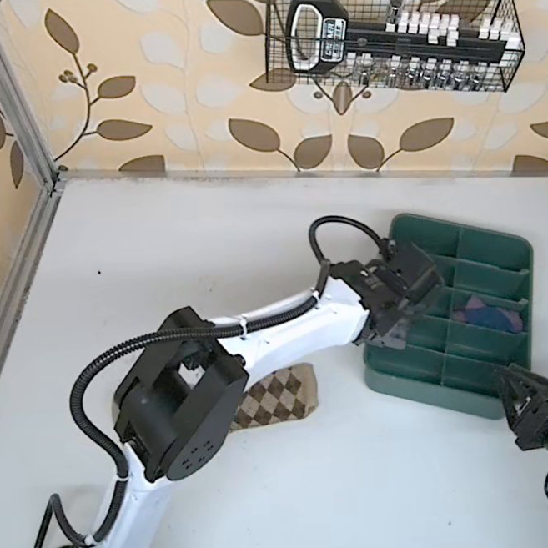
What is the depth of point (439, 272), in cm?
74.2
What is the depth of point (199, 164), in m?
1.245
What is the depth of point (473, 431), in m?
0.893
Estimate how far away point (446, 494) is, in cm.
84.8
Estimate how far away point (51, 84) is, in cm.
110.6
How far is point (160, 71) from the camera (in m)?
1.081
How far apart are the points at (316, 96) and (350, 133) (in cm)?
11.1
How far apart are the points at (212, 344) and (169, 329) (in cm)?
4.0
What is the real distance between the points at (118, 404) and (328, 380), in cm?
44.3
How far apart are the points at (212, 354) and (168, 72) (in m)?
0.682
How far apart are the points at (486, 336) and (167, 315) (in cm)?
55.2
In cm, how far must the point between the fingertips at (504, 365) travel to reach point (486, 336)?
14.1
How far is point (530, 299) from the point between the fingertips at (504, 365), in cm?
20.5
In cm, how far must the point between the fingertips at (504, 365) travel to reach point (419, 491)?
22.0
